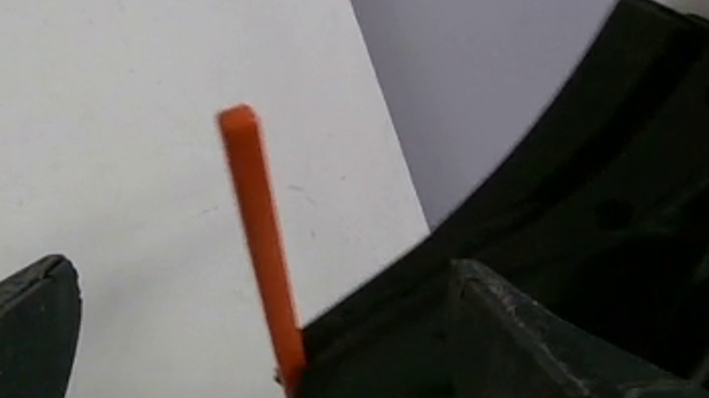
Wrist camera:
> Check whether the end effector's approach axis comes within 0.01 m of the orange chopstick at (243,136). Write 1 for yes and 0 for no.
0
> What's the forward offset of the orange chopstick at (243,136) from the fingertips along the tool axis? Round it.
0.01 m
